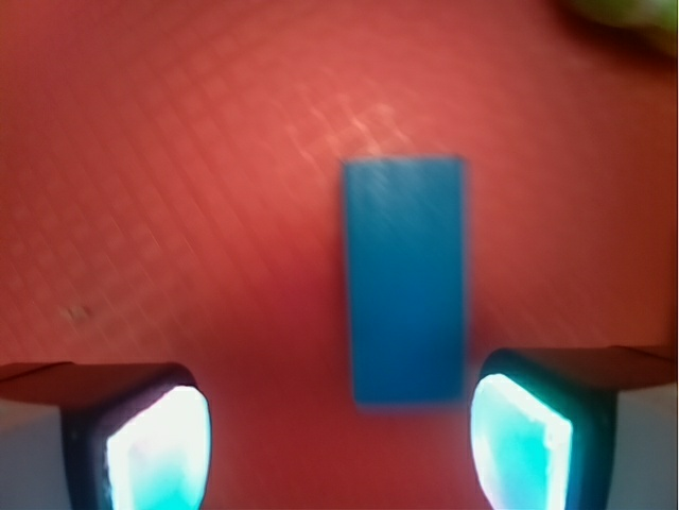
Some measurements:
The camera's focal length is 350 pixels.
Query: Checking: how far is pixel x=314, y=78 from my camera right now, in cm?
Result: around 10 centimeters
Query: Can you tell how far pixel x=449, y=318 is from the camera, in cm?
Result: around 9 centimeters
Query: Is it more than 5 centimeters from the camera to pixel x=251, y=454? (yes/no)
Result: yes
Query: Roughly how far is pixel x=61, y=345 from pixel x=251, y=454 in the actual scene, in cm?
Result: around 7 centimeters
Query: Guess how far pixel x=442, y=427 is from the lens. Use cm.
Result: around 11 centimeters
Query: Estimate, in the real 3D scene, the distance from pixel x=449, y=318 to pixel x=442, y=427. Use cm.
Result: around 4 centimeters
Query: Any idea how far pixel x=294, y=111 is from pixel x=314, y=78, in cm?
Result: around 1 centimeter
